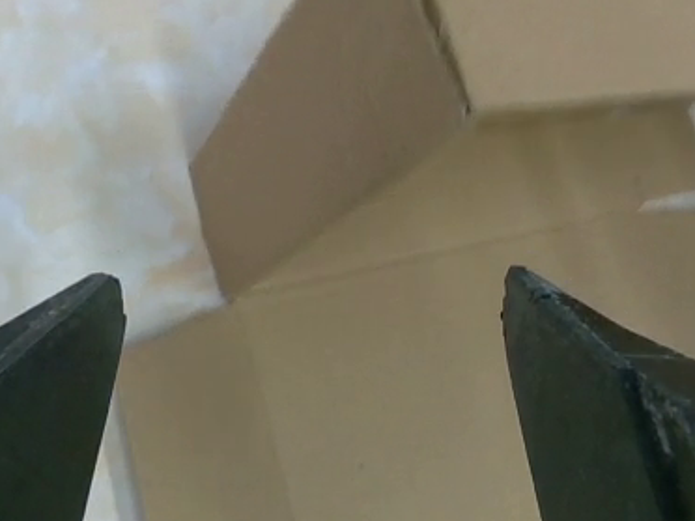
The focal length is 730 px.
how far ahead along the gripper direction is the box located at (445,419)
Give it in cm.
5.3cm
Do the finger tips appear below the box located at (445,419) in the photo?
no
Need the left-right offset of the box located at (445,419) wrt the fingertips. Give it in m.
0.062m right
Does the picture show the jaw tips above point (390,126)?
no
